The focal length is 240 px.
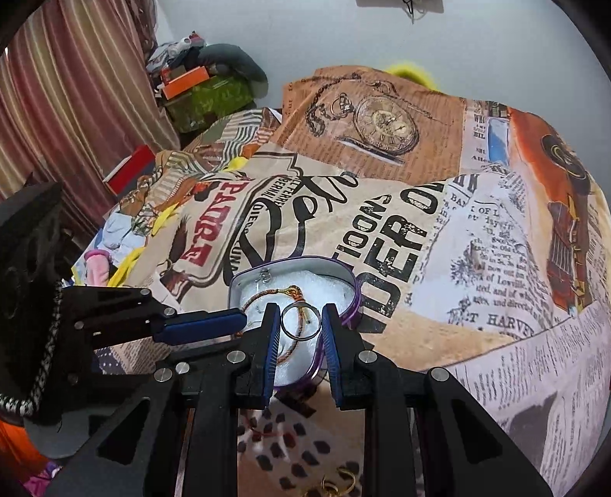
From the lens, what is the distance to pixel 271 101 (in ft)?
4.705

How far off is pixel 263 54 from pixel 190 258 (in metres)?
1.527

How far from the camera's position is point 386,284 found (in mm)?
187

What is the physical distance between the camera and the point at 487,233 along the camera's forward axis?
188 millimetres

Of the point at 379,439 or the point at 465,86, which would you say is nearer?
the point at 379,439

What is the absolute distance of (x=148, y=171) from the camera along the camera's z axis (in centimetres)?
84.3

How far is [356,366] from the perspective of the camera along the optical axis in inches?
2.96

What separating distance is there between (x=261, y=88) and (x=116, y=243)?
4.522 ft

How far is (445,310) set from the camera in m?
0.159

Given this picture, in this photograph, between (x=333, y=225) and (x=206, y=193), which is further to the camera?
(x=206, y=193)

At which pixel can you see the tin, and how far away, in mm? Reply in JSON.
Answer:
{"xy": [353, 303], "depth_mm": 154}

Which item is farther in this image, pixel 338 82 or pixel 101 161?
pixel 101 161

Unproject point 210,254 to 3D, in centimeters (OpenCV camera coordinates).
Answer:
(-10.1, 0.6, 24.0)

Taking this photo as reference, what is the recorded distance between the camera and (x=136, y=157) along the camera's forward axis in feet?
2.845

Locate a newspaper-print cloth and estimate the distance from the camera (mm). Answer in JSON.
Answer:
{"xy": [479, 248], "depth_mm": 177}

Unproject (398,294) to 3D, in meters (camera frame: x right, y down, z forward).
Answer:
(0.075, 0.037, 0.179)

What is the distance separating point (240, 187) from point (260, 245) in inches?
3.74

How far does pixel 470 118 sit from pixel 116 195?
4.440ft

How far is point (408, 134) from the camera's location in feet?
1.258

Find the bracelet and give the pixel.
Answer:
(266, 297)

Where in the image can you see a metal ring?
[300, 321]
